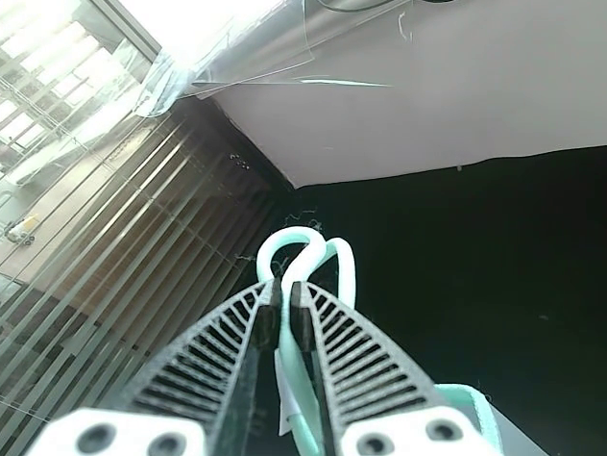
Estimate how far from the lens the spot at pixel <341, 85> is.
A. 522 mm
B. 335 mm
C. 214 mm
A
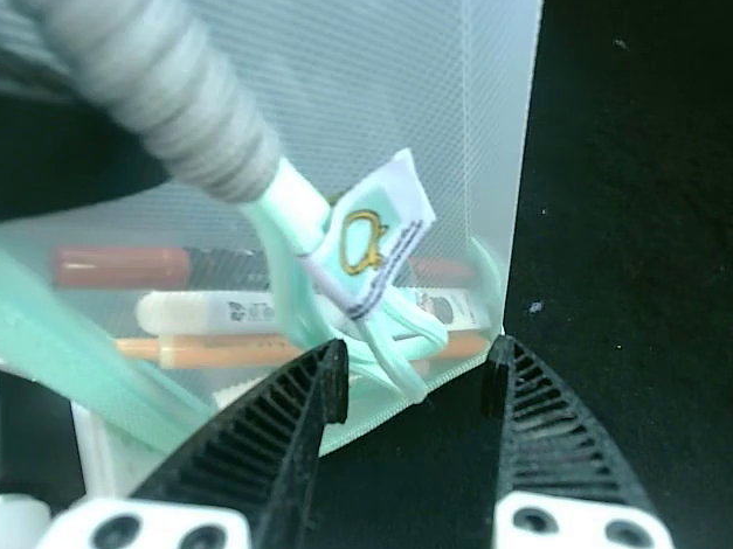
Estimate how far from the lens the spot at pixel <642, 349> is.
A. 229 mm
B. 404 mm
A
